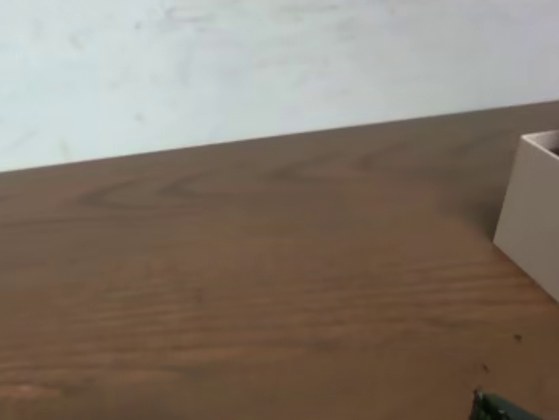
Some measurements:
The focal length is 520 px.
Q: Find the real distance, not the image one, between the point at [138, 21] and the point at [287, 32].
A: Going straight from the point at [138, 21] to the point at [287, 32] covers 162 mm.
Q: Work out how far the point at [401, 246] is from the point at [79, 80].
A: The vector from the point at [401, 246] to the point at [79, 80] has a length of 373 mm.
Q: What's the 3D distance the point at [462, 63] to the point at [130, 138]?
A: Measured in 3D, the distance from the point at [462, 63] to the point at [130, 138] is 403 mm.
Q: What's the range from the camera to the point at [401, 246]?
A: The point at [401, 246] appears at a camera distance of 439 mm.
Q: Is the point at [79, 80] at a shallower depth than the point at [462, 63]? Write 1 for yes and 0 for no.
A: 1
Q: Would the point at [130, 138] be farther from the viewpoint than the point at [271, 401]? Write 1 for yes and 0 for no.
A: 1
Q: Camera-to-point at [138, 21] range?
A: The point at [138, 21] sits 538 mm from the camera.
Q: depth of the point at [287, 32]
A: The point at [287, 32] sits 588 mm from the camera.
